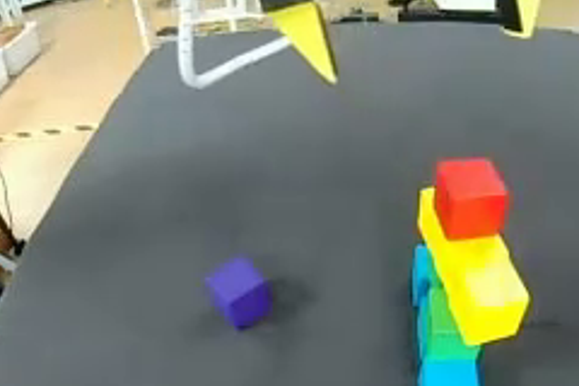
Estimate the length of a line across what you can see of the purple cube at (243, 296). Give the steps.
Physical size ~ 4.6 cm
Opposite edges: (220, 265), (260, 319)
Size in pixels = sqrt((260 - 220)**2 + (319 - 265)**2) = 67 px
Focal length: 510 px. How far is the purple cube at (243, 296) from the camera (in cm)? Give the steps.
Distance = focal length * physical size / size in pixels = 510 * 4.6 / 67 = 35.0 cm
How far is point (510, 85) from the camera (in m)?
0.55
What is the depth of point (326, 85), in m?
0.57
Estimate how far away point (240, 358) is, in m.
0.33
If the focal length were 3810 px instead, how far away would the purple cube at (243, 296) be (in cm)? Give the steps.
Distance = focal length * physical size / size in pixels = 3810 * 4.6 / 67 = 261.6 cm
